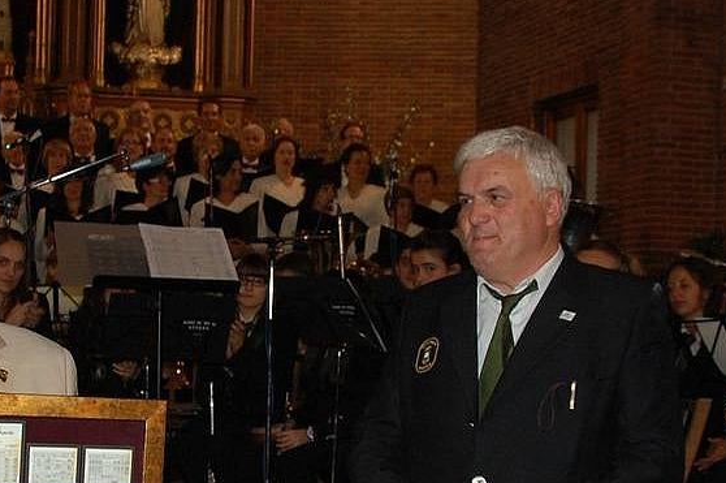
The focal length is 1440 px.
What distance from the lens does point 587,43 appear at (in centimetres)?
1460

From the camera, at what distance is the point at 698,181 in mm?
13120

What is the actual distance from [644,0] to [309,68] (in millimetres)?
4615

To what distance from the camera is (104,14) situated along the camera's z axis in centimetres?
1622

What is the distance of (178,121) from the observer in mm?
15701

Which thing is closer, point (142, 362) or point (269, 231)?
point (142, 362)

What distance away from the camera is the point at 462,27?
1686cm

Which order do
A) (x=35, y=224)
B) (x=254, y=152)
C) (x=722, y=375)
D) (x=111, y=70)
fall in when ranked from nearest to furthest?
(x=722, y=375), (x=35, y=224), (x=254, y=152), (x=111, y=70)

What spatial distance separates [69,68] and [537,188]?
1335 centimetres

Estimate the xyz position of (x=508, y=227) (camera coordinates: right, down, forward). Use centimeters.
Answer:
(32, -3, 319)

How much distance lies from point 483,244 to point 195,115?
42.7ft

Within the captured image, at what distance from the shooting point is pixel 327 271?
8906 mm

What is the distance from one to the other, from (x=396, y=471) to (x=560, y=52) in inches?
481

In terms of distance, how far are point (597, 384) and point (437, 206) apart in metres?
11.1

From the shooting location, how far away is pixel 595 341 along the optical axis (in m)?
3.21

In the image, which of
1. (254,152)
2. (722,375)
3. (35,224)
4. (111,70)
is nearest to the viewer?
(722,375)

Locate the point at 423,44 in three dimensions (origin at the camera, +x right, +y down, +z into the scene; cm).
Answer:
(68, -223, 1681)

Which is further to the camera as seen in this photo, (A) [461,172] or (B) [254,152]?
(B) [254,152]

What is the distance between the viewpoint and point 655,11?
13256mm

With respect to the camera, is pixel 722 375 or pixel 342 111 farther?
pixel 342 111

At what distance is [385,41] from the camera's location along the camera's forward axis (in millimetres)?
16807

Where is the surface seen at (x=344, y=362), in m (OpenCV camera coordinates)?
(-0.10, 0.61, 7.22)

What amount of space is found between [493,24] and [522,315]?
13.6m
